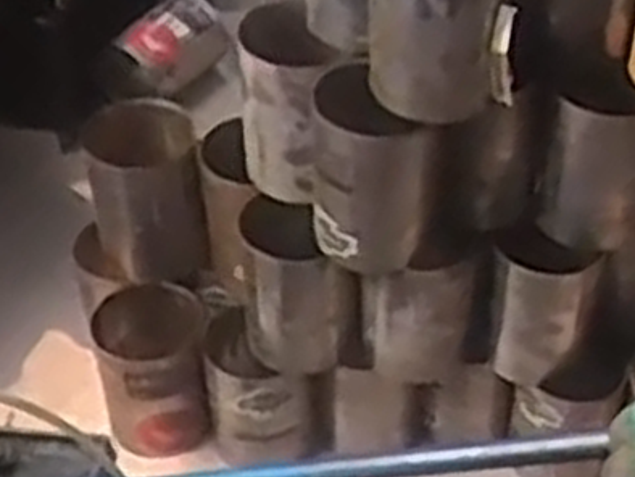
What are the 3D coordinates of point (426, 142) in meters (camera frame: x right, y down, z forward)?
(0.075, -0.066, 0.875)

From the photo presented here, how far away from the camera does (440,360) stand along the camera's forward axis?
1.026m

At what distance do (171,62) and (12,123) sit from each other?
0.640ft

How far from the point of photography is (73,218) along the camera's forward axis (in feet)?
4.587

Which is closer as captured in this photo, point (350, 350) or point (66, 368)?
point (350, 350)

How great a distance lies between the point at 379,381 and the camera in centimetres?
105.5

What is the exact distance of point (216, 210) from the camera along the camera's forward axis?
3.486ft

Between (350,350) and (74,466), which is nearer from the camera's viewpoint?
(74,466)

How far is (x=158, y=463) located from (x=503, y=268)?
1.243 feet

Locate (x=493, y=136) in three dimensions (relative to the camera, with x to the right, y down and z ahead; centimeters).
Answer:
(12.5, -7.3, 89.9)

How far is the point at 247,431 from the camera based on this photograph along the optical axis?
1.094 meters

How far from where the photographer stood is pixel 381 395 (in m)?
1.070

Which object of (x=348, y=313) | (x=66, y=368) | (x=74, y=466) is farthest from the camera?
(x=66, y=368)

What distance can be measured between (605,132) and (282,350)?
1.039 feet

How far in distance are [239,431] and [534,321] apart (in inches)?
10.95

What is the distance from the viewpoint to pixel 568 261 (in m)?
0.967

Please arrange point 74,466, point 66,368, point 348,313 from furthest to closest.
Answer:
point 66,368 → point 348,313 → point 74,466

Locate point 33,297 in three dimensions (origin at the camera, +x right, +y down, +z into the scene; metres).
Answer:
(-0.289, 0.061, 1.351)

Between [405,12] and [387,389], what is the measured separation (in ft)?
1.192

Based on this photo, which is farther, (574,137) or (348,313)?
(348,313)

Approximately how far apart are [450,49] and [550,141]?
4.95 inches

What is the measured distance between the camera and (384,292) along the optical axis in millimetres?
979

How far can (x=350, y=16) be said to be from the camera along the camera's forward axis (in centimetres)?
91.0
